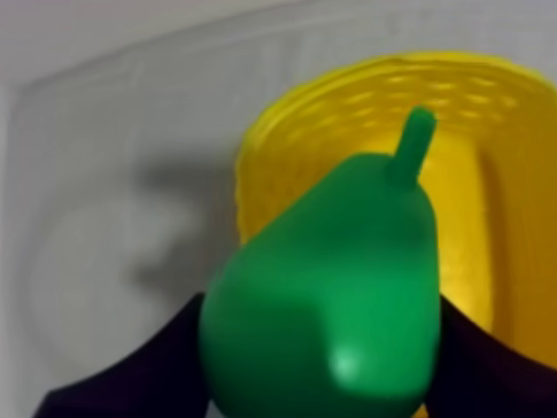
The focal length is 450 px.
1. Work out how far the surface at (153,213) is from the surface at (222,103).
4.6 in
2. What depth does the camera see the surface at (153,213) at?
15.5 in
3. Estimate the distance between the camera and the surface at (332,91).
9.9 in
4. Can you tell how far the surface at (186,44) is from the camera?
16.1 in
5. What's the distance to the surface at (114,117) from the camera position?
16.7 in
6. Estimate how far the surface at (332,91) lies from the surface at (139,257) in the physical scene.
9.5 in
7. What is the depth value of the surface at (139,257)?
15.4 in
